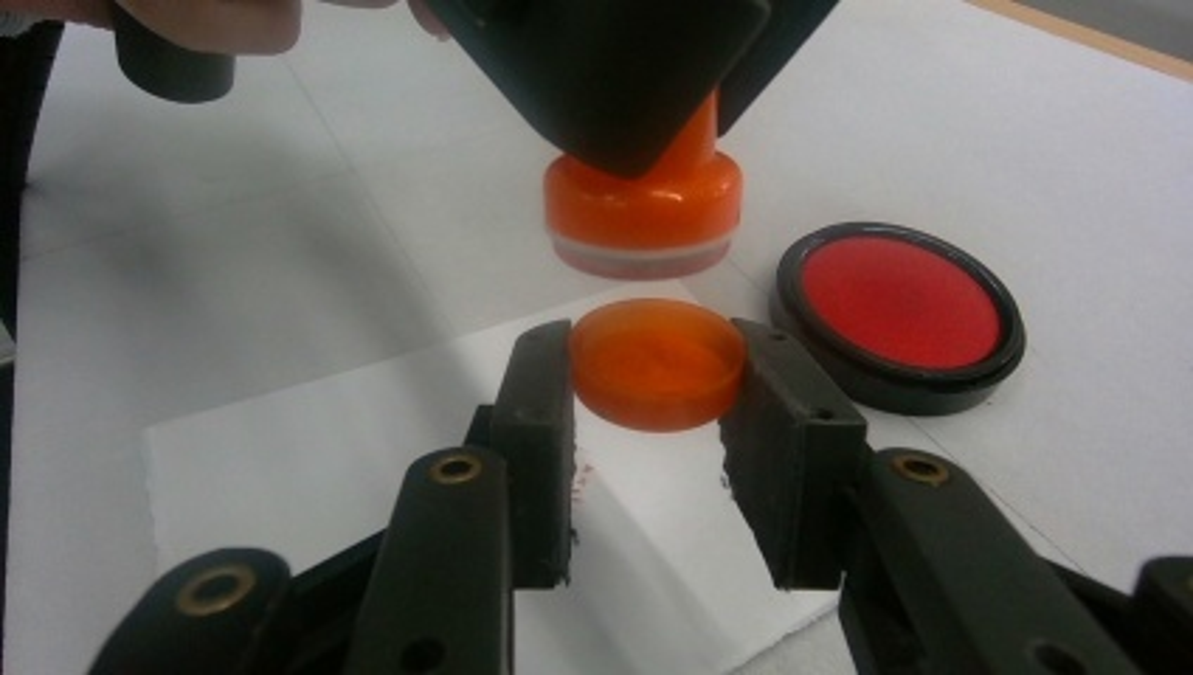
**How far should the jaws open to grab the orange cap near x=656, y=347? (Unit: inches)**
~0.9 in.

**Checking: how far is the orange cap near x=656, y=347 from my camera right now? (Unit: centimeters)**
~8.1 cm.

